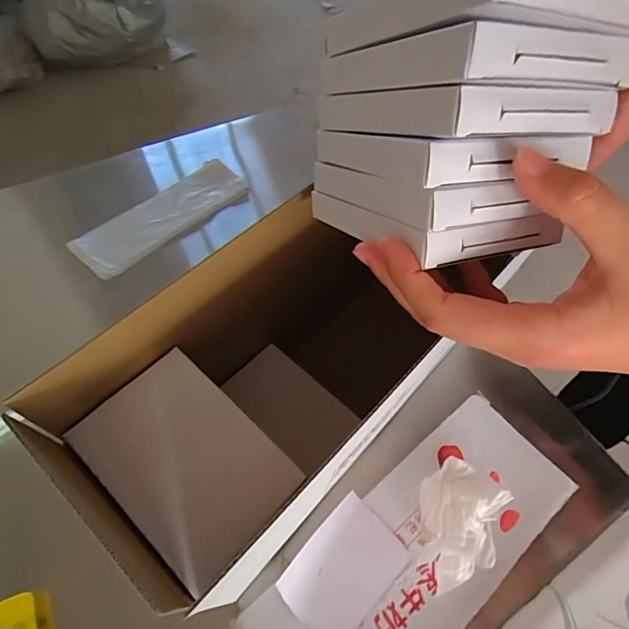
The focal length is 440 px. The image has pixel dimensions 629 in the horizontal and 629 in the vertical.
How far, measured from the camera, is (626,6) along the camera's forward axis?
15.5cm

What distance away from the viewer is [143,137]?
74.76 inches

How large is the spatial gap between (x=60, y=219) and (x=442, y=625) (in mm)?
710

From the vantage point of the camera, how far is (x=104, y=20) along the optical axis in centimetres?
171.6

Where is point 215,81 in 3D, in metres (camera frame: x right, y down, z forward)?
(-0.471, -1.107, 2.072)

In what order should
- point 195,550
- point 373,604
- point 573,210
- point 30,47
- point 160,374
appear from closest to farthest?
1. point 573,210
2. point 195,550
3. point 160,374
4. point 373,604
5. point 30,47

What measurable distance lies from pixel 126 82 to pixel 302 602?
2055mm

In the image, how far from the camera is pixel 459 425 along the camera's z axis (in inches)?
18.91

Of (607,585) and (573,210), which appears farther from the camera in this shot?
(607,585)

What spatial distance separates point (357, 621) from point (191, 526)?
220mm

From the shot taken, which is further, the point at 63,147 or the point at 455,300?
the point at 63,147

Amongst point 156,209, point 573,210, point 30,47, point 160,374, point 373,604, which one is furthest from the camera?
point 30,47

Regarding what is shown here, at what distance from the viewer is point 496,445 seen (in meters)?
0.471

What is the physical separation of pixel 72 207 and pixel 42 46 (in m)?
1.521

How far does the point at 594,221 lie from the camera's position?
0.528ft

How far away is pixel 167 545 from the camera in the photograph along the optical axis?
244 millimetres

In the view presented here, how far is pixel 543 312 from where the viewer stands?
17.4cm

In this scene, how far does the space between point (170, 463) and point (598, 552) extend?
40.8 centimetres

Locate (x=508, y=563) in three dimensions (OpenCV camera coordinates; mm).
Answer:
(178, 229, 402)

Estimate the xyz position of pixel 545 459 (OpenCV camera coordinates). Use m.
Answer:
(0.245, 0.154, 0.464)

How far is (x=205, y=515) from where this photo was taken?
25.7 centimetres

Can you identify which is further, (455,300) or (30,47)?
(30,47)

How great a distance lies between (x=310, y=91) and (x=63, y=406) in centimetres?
188.5
